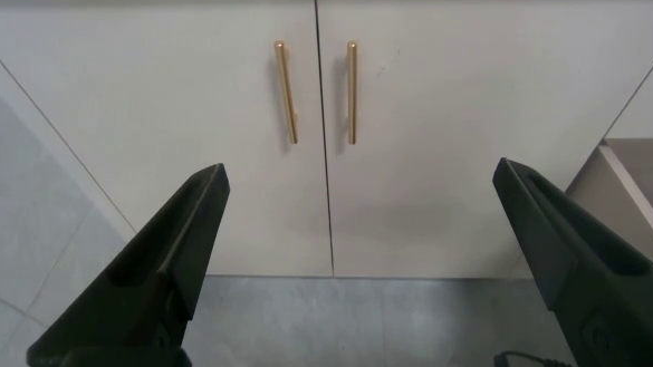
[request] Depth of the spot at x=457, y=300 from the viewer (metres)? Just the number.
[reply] 0.859
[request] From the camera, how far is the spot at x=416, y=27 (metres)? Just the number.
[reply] 0.362
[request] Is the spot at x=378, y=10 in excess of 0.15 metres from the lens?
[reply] Yes.
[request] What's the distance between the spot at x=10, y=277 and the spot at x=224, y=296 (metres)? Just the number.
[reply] 0.443
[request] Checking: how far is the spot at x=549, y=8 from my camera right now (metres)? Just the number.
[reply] 0.343
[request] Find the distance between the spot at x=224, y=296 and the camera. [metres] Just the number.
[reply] 0.882
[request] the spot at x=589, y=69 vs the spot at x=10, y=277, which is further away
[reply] spot at x=10, y=277
